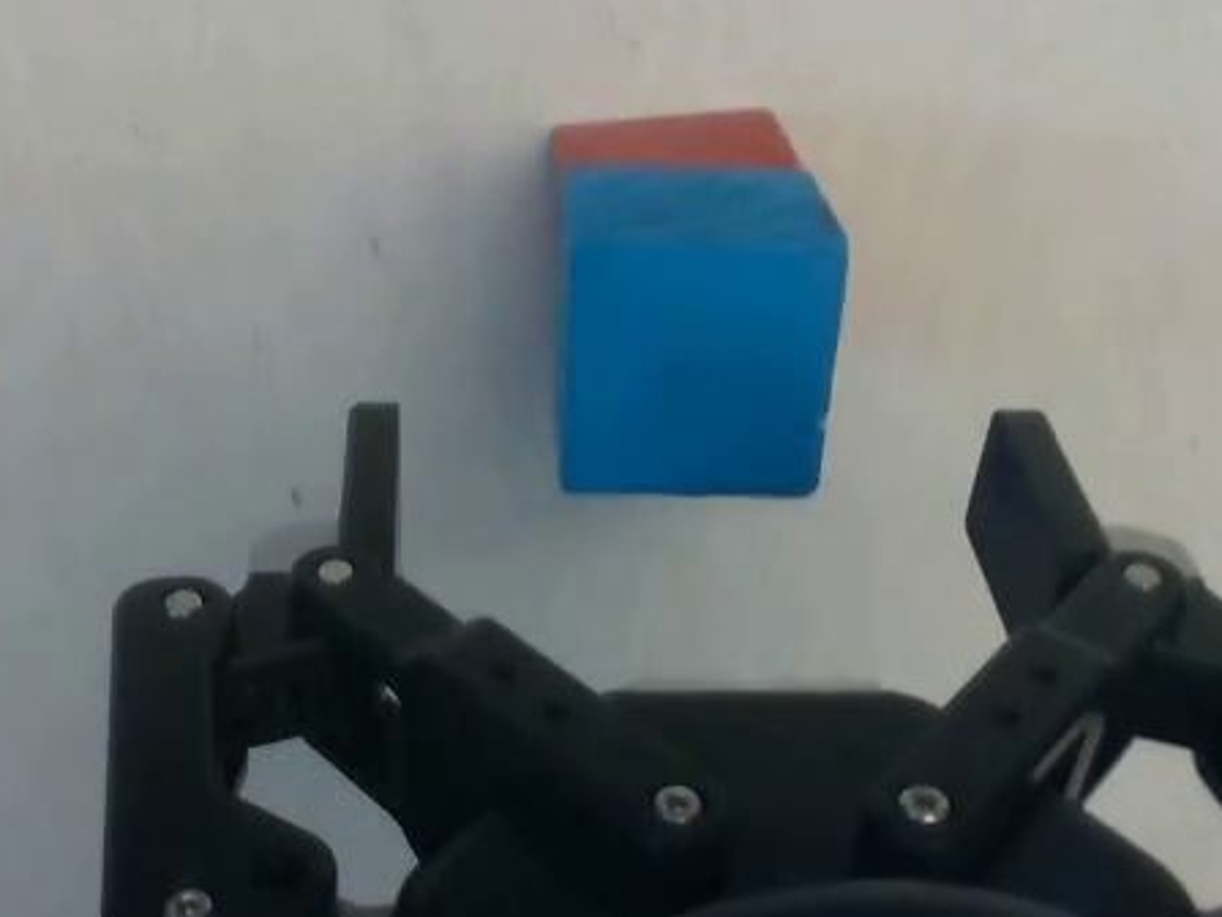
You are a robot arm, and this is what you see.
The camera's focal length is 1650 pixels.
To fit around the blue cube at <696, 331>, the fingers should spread 49 millimeters.
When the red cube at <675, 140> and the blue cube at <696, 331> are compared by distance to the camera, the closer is the blue cube.
